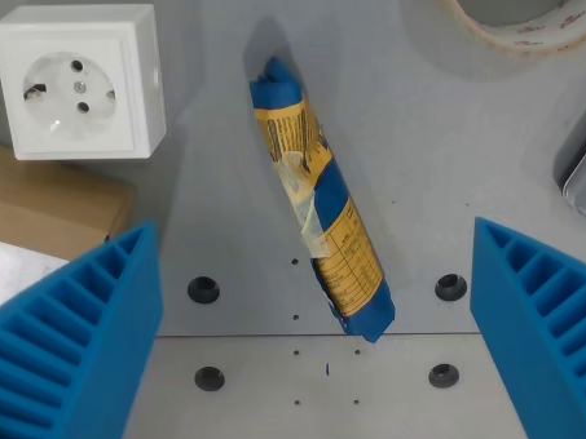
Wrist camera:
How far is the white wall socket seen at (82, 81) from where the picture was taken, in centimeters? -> 36.3 cm
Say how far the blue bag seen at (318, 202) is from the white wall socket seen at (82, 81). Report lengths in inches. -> 4.8 in
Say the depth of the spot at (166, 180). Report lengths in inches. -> 16.3 in
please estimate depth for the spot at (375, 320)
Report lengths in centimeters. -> 41.1 cm
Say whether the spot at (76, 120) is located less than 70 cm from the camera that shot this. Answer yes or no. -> Yes
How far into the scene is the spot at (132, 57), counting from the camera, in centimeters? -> 34.5 cm
